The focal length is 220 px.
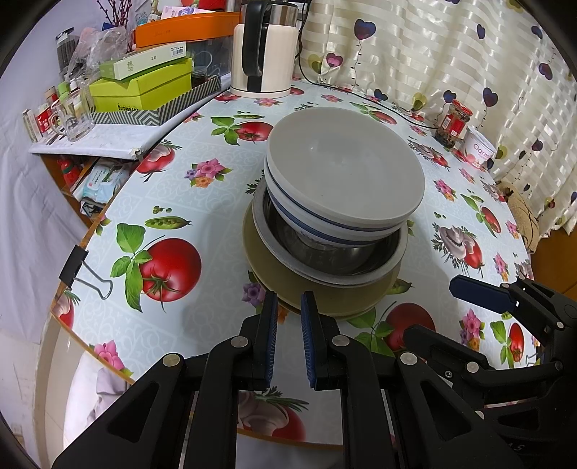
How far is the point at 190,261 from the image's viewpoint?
19.7cm

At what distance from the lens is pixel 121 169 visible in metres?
0.537

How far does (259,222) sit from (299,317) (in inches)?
3.46

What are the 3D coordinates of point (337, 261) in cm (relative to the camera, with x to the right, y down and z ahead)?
(4.1, 1.6, 17.8)

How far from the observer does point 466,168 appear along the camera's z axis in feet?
1.340

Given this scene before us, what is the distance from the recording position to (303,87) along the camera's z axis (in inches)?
19.39

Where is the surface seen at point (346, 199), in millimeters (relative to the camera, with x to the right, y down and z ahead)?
(32, -23, 117)

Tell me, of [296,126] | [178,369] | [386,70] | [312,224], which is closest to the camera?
[178,369]

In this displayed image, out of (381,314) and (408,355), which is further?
(381,314)

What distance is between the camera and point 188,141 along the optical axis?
294 mm

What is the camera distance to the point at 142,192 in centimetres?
23.4

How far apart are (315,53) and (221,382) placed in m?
0.669

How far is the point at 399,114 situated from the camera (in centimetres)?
48.9

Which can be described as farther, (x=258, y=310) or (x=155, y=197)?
(x=155, y=197)

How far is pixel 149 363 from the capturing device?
140mm

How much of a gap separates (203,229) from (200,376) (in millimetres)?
172

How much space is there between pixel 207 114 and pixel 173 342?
0.379 m
